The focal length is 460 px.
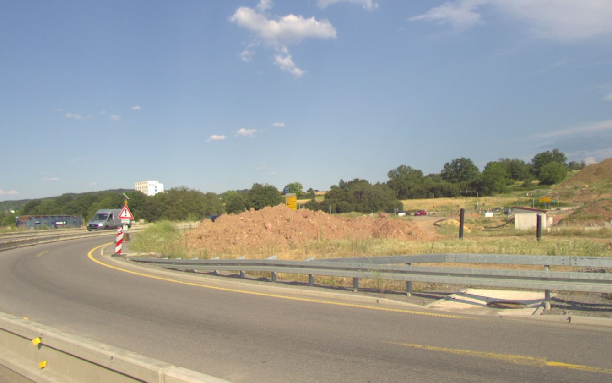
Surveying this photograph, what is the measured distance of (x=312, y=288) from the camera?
10.6 metres

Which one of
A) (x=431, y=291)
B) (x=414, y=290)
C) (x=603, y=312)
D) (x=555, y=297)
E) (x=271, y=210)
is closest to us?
(x=603, y=312)

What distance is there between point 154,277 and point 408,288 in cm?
776

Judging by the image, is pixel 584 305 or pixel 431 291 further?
pixel 431 291

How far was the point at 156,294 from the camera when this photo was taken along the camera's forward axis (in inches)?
413

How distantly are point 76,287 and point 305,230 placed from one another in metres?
22.4

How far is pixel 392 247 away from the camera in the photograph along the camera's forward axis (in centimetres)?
2566

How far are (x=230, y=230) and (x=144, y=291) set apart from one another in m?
19.7

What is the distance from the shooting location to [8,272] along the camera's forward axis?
1600 cm

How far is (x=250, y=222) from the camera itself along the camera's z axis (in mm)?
39059

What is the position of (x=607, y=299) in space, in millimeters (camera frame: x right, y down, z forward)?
(5860, 2041, 8683)

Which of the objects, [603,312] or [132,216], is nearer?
[603,312]

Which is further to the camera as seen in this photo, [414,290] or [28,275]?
[28,275]

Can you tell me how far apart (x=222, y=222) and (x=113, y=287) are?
25965 millimetres

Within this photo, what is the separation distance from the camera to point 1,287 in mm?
11955

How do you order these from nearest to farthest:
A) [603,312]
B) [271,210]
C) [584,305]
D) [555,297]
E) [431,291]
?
1. [603,312]
2. [584,305]
3. [555,297]
4. [431,291]
5. [271,210]

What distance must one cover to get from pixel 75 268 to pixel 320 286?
11131mm

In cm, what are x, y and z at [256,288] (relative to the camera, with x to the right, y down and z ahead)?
(-120, 230, 1098)

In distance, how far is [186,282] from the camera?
1288 centimetres

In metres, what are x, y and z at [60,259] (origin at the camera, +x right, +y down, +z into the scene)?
(-11.87, 3.21, 22.18)

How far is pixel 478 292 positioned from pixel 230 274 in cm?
806

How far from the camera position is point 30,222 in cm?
5024

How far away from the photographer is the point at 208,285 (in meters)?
12.2
